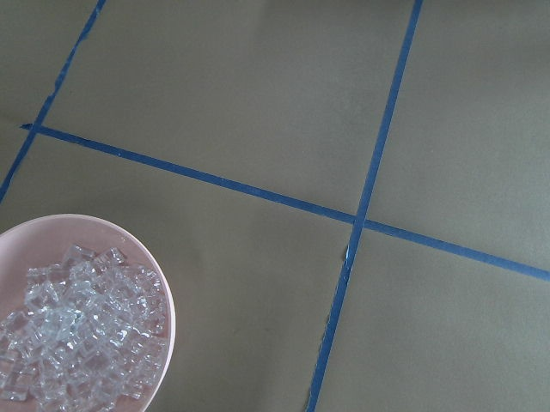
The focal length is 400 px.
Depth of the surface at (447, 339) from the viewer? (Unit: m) 0.404 m from the camera.
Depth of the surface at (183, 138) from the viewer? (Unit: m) 0.473 m from the camera.
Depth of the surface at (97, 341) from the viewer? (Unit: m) 0.371 m from the camera.
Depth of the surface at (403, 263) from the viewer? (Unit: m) 0.426 m from the camera.
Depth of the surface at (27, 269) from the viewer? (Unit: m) 0.389 m from the camera.
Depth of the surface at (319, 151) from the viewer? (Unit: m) 0.463 m from the camera.
